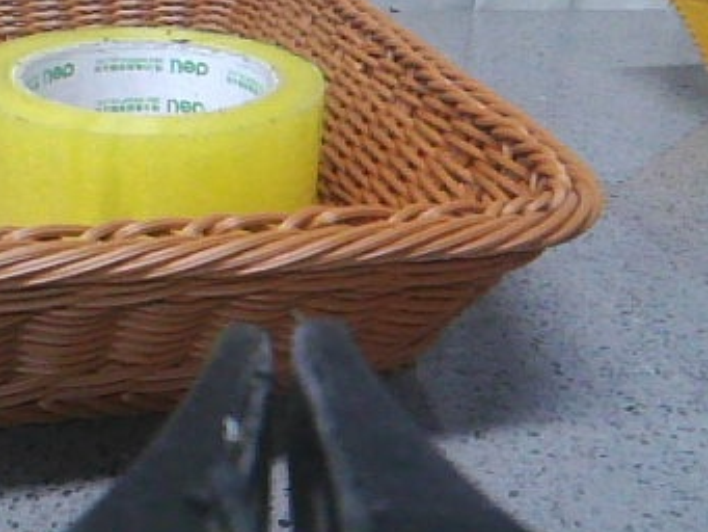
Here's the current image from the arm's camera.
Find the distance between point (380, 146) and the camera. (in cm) 34.3
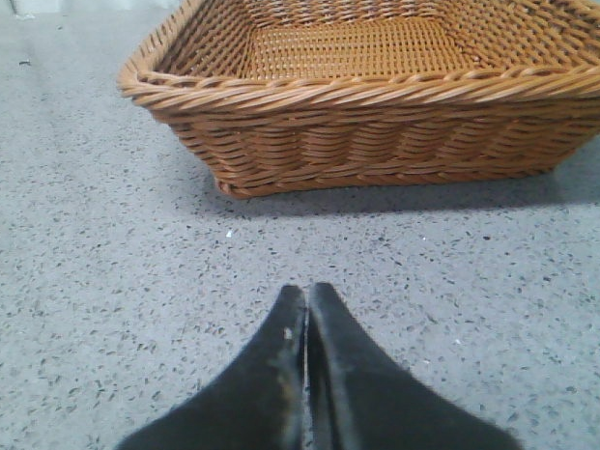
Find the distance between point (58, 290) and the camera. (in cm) 19.7
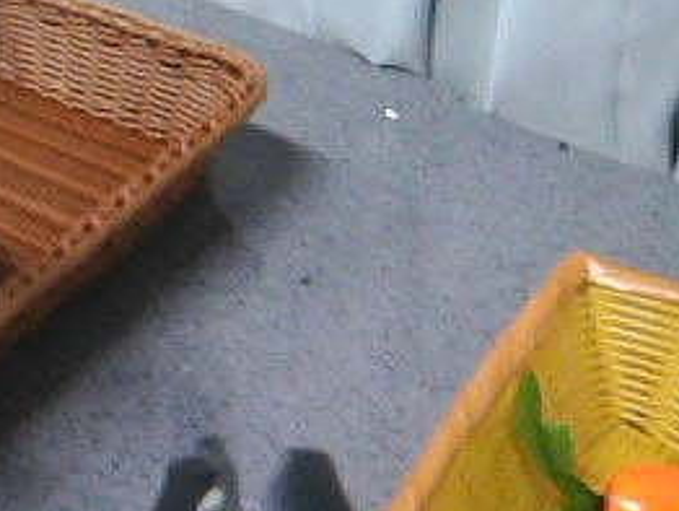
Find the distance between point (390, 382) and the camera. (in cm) 59.3
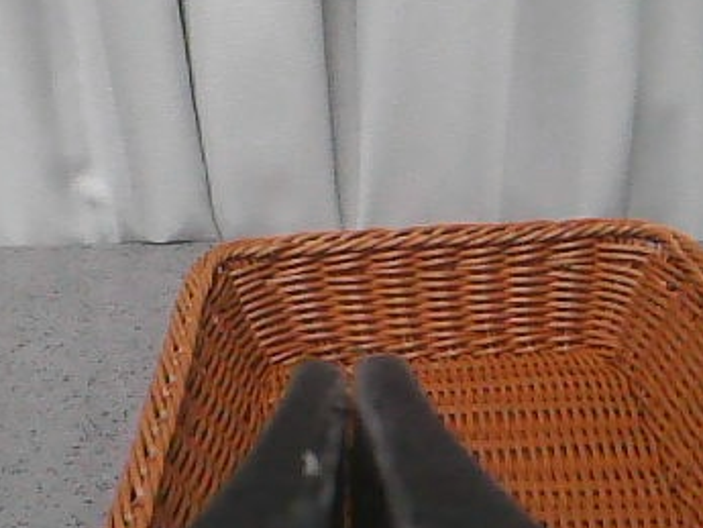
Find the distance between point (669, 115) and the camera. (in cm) 62.0
